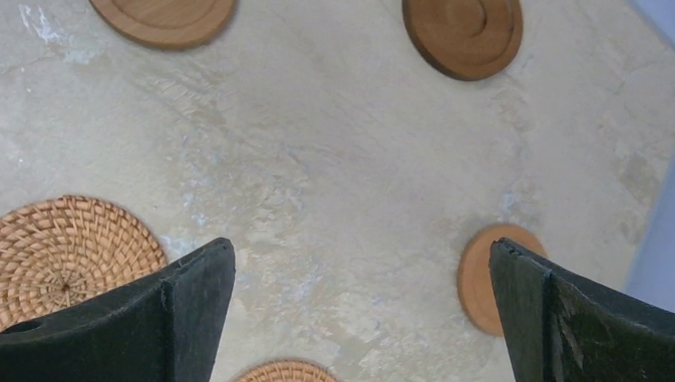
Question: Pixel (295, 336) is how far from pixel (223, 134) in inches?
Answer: 5.6

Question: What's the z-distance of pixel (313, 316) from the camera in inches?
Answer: 11.8

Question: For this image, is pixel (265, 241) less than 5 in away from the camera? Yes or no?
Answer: no

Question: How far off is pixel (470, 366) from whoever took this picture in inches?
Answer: 13.1

